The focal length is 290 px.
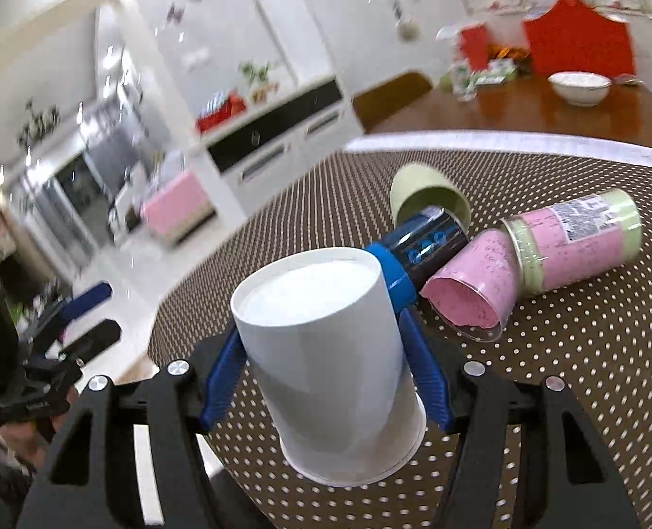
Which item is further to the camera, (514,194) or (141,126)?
(141,126)

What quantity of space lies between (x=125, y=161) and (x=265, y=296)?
510.9cm

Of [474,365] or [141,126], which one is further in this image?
[141,126]

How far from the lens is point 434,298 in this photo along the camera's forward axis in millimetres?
218

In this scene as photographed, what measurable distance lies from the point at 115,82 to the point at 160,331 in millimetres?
4950

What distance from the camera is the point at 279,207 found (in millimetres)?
542

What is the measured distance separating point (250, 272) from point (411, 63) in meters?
1.29

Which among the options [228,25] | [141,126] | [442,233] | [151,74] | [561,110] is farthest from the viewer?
[141,126]

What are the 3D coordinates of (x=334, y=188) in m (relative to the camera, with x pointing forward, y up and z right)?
(0.516, 0.136, 0.015)

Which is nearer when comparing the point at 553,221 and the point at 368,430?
the point at 368,430

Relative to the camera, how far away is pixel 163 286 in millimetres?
2204

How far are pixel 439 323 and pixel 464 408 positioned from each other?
0.607 ft

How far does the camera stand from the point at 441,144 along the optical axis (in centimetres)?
48.6

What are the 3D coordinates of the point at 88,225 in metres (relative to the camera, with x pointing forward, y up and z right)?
(3.628, 0.532, -3.901)

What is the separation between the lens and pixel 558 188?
0.28 m

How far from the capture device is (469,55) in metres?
0.81

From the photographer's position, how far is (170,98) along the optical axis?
47.01 inches

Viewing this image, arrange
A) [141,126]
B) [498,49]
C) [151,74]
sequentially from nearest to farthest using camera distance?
[498,49] → [151,74] → [141,126]

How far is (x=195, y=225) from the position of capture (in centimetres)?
281.0

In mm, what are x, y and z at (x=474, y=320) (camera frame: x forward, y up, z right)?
(203, -45, 113)

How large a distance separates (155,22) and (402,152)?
1.53 m

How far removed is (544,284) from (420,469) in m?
0.16

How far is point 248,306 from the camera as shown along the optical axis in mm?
94
